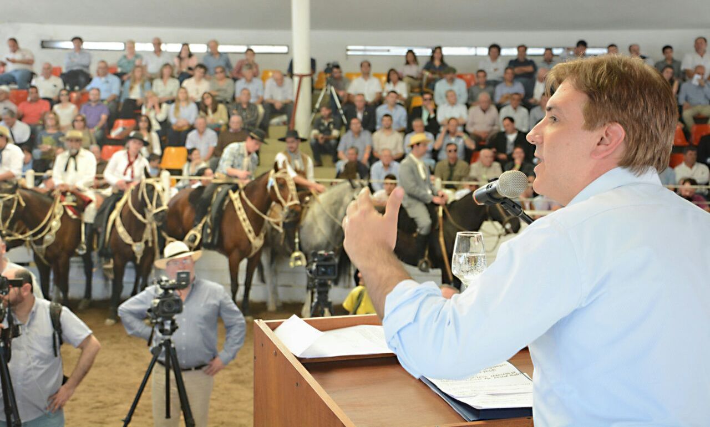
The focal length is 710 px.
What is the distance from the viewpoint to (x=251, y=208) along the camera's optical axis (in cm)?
871

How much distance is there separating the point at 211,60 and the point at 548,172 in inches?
507

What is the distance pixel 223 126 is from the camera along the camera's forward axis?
1195cm

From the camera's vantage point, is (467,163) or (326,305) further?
(467,163)

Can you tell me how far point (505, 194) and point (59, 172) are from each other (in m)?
9.26

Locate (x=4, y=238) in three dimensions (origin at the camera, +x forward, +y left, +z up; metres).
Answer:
(8.73, 4.33, -0.31)

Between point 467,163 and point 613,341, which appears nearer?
point 613,341

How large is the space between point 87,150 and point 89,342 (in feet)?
21.9

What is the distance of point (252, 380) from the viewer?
632 centimetres

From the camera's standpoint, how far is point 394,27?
48.4 feet

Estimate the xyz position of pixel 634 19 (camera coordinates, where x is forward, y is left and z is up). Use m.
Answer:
(14.08, -5.56, 3.85)

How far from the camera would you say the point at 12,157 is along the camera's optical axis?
9500 millimetres

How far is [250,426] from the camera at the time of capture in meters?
5.21

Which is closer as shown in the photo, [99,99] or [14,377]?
[14,377]

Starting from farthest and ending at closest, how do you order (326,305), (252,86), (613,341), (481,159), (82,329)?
(252,86) > (481,159) > (82,329) > (326,305) > (613,341)

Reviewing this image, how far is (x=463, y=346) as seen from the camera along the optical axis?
1093mm

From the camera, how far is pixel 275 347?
184cm

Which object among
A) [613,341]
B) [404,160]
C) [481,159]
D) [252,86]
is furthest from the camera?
[252,86]

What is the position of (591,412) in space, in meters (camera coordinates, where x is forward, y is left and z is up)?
(1.11, -0.37, -0.31)

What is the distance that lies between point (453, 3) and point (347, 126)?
355 cm

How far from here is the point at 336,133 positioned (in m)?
12.0

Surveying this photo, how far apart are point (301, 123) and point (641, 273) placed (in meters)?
11.4

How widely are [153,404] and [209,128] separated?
7956mm
